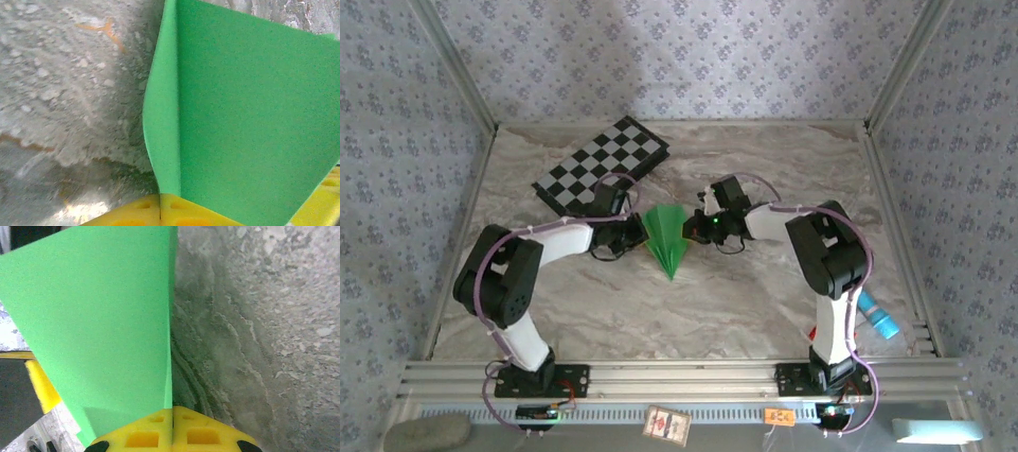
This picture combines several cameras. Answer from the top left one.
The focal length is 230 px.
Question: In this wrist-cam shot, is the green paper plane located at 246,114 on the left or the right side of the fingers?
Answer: right

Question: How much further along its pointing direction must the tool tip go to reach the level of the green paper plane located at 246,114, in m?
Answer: 0.008

